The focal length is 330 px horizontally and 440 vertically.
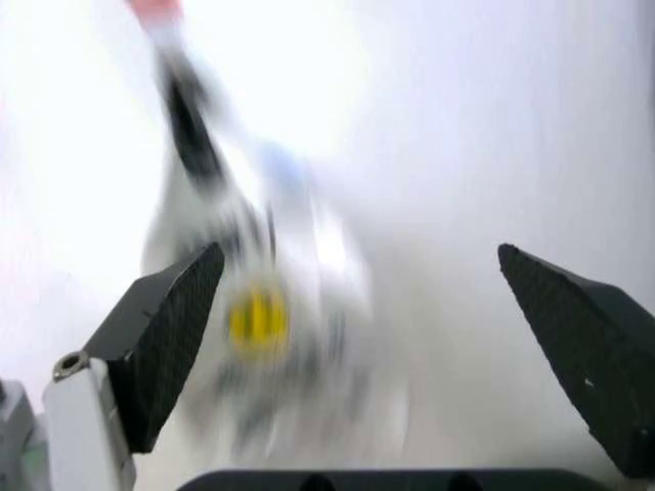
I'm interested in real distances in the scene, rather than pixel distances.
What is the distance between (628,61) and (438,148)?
0.206 meters

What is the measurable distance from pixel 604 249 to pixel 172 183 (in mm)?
527

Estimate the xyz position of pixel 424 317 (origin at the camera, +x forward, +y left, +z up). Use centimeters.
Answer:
(43.4, -12.9, -6.8)

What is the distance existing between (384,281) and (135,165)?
0.348m

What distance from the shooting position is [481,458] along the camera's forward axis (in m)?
0.464

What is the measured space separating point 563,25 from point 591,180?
134 millimetres

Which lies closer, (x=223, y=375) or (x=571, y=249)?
(x=571, y=249)

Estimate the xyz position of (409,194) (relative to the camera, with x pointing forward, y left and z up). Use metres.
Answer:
(0.407, -0.104, 0.049)

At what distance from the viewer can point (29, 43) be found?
425 mm

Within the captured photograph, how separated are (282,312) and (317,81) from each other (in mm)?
213

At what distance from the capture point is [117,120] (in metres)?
0.431

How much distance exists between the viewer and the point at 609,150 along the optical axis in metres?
0.374

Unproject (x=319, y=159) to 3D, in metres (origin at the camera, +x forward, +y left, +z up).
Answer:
(0.411, 0.006, 0.082)

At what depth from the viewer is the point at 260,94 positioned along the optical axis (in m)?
0.405

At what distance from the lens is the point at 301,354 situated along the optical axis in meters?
0.418

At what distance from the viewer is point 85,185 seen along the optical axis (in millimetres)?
455

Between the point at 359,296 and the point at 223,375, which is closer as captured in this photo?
the point at 359,296

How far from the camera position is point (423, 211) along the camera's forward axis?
0.409 meters

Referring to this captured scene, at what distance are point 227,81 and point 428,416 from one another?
421 millimetres

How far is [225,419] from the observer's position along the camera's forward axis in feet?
1.580
